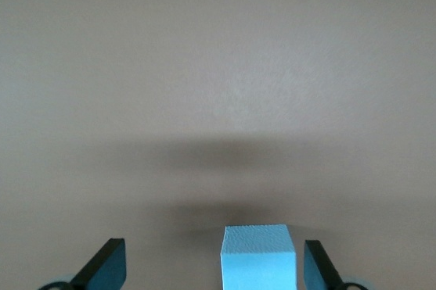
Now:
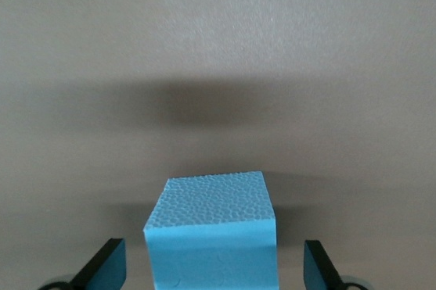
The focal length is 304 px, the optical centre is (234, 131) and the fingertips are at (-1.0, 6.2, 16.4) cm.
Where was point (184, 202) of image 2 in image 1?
[239, 240]
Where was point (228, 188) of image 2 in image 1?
[265, 234]
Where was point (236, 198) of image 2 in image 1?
[271, 240]
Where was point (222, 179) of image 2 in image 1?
[261, 228]
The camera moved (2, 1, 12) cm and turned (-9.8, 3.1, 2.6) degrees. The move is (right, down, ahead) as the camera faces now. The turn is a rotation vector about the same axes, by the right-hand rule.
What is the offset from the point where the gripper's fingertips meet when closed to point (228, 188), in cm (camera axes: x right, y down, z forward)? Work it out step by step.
Match in image 1: (265, 234)
Lens distortion: small
Without the rotation = (265, 234) rotated by (9.8, -3.1, -2.6) degrees = (251, 177)
Disparity in x = 251 - 228 = 23 px
Pixels from centre = 251 - 234 = 17 px
Depth = (focal length * move right - pixels from centre * move ahead) / disparity = (304 * 2 - 17 * 12) / 23 = (608 - 204) / 23 = 404 / 23 = 17.6 cm
Right of the camera = (x - centre x) * depth / focal length = (228 - 234) * 17.6 / 304 = -0.3 cm
Down from the camera = (y - centre y) * depth / focal length = (188 - 131) * 17.6 / 304 = 3.3 cm
Offset = (right, down, depth) - fingertips = (-0.3, 3.3, 17.6) - (-1.0, 6.2, 16.4) = (0.7, -2.9, 1.2) cm
If I closed now, would that point be between the fingertips? no
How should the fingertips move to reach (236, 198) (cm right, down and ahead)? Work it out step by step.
Match in image 1: (271, 240)
Lens distortion: small
Without the rotation = (271, 240) rotated by (9.8, -3.1, -2.6) degrees = (257, 182)
Disparity in x = 257 - 236 = 21 px
Pixels from centre = 257 - 234 = 23 px
Depth = (focal length * move right - pixels from centre * move ahead) / disparity = (304 * 2 - 23 * 12) / 21 = (608 - 276) / 21 = 332 / 21 = 15.8 cm
Right of the camera = (x - centre x) * depth / focal length = (236 - 234) * 15.8 / 304 = 0.1 cm
Down from the camera = (y - centre y) * depth / focal length = (198 - 131) * 15.8 / 304 = 3.5 cm
Offset = (right, down, depth) - fingertips = (0.1, 3.5, 15.8) - (-1.0, 6.2, 16.4) = (1.1, -2.7, -0.6) cm
If I closed now, would that point be between the fingertips? no
